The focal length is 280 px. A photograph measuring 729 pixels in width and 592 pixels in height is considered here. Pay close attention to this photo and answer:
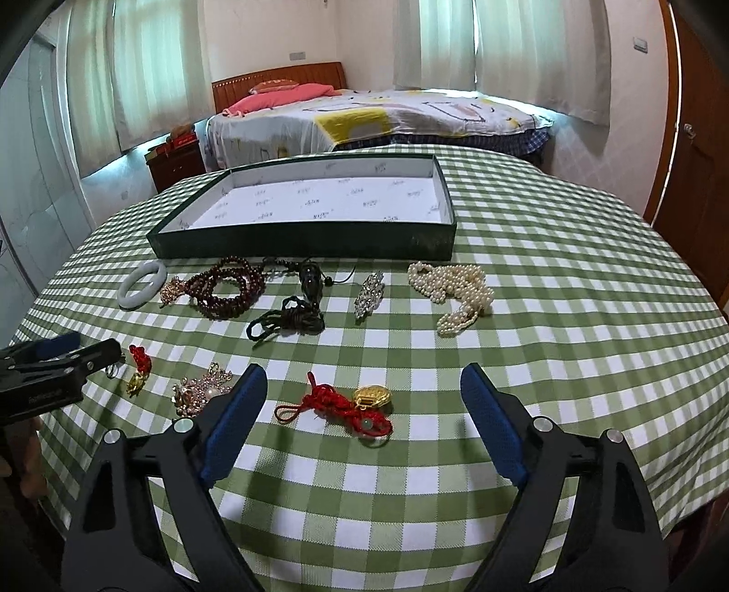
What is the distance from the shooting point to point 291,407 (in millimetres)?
138

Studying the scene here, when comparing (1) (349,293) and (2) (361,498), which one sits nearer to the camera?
(2) (361,498)

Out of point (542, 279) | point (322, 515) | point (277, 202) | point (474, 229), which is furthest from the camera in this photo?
point (277, 202)

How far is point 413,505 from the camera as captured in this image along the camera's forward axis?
0.10 m

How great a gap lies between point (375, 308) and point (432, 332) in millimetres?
42

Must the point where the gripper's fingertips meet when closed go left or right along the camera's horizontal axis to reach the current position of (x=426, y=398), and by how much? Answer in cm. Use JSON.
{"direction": "right", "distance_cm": 3.1}

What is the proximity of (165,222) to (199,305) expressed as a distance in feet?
0.56

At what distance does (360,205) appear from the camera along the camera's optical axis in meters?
0.31

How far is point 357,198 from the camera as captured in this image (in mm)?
324

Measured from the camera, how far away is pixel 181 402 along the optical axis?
0.444ft

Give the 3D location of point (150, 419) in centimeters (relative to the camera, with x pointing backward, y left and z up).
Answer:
(-12.7, 13.8, -8.1)

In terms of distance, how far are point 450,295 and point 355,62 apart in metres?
2.98

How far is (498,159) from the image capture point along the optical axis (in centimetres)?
51.5

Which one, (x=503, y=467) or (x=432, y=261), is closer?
(x=503, y=467)

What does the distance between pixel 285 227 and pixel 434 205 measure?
169 millimetres

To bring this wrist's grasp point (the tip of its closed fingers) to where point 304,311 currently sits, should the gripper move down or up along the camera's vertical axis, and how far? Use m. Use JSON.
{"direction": "up", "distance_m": 0.025}

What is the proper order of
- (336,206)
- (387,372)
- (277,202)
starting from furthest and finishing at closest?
(277,202), (336,206), (387,372)

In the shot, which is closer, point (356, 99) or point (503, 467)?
point (503, 467)

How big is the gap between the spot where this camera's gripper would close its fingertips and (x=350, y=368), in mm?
30

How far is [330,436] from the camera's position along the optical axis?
0.414 ft

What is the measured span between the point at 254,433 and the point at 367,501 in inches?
2.68

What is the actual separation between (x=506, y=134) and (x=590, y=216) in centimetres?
96.4

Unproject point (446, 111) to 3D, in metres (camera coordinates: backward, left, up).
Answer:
(-0.868, -0.308, 0.687)

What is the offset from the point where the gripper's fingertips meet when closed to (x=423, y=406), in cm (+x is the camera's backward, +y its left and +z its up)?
(-0.7, -3.0, -2.2)

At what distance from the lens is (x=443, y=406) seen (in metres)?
0.13

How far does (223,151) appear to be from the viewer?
1494 mm

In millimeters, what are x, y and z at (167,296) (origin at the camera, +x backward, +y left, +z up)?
(-212, 181, -3)
